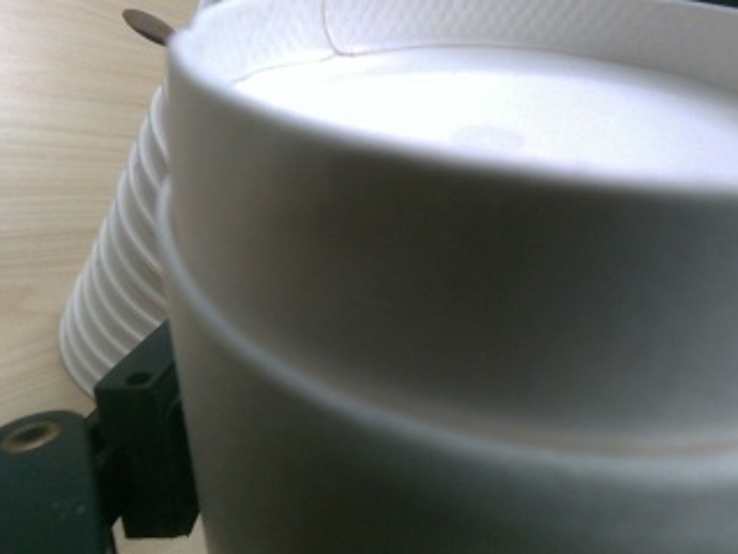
Operator: Which is nearer to the camera, would you say: pixel x=65, y=137 or pixel x=176, y=448?
Robot: Pixel x=176, y=448
Operator: Length of the straight line joining pixel x=35, y=529 and pixel x=194, y=492? [metres]
Robot: 0.027 m
Operator: what is distance of pixel x=123, y=141 to the camera
[metres]
Robot: 0.353 m
